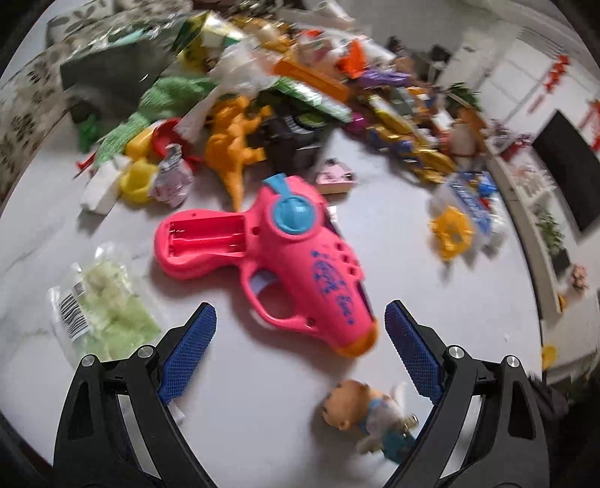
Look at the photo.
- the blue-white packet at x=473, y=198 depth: 22.6 cm.
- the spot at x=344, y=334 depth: 11.5 cm.
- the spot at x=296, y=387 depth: 12.1 cm.
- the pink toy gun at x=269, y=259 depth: 12.7 cm.
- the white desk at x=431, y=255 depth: 20.4 cm.
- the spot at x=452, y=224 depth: 19.9 cm.
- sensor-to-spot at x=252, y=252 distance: 12.8 cm.
